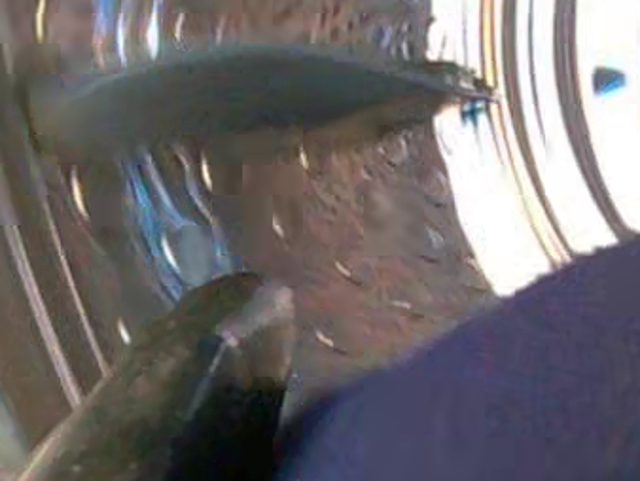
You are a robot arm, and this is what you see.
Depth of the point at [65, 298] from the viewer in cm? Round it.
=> 28 centimeters
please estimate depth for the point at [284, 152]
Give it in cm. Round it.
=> 41 centimeters
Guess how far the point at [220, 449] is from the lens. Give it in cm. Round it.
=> 7 centimeters
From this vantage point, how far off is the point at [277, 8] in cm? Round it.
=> 41 centimeters
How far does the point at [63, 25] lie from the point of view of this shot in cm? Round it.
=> 30 centimeters
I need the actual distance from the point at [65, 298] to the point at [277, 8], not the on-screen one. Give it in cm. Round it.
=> 20 centimeters
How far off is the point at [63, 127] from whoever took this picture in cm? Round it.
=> 29 centimeters
